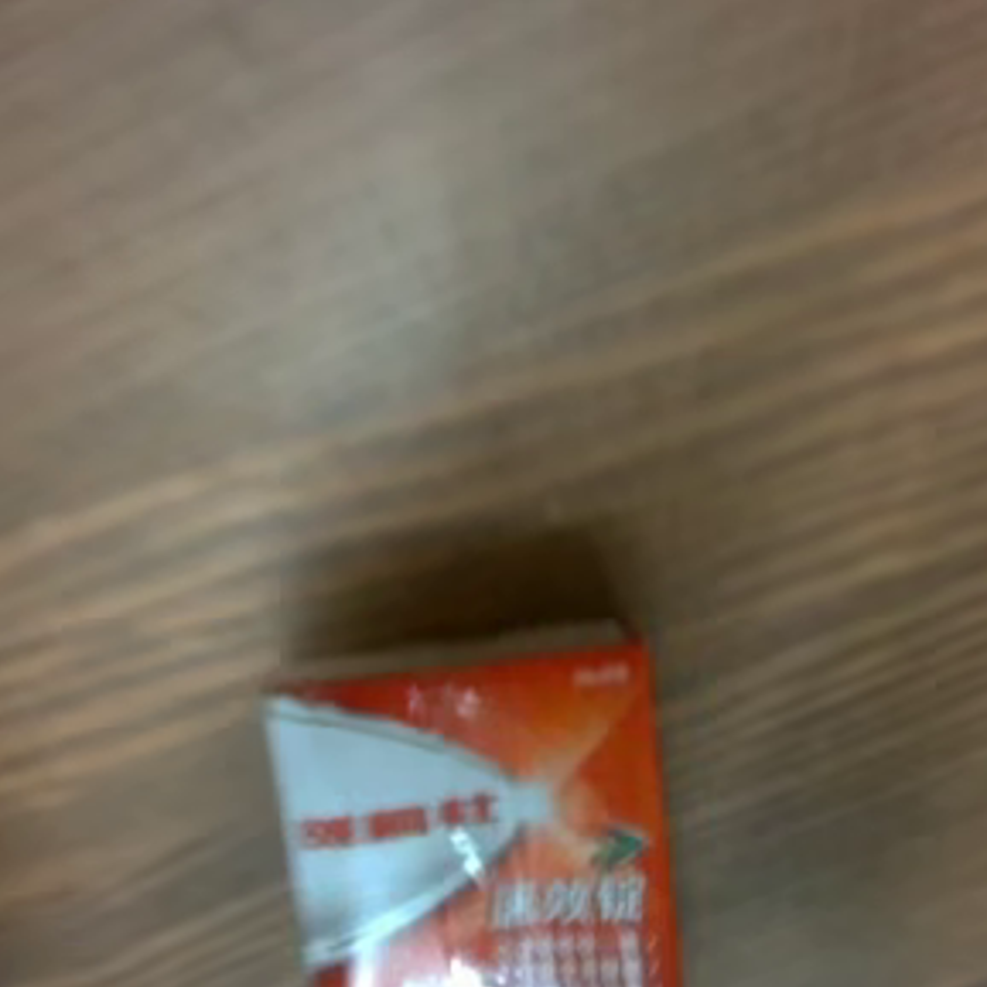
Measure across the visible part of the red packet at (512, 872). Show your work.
Real size ≈ 6.8 cm
Opposite edges: (299, 896), (666, 856)
Size in the image = √((666 - 299)² + (896 - 856)²) = 369 px
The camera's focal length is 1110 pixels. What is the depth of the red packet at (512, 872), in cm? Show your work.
Depth = focal length · real size / size in the image = 1110 · 6.8 / 369 = 20.5 cm
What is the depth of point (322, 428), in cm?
22.3
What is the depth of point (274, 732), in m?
0.200
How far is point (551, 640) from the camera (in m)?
0.209
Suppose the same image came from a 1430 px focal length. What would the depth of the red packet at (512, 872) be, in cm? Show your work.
Depth = focal length · real size / size in the image = 1430 · 6.8 / 369 = 26.4 cm
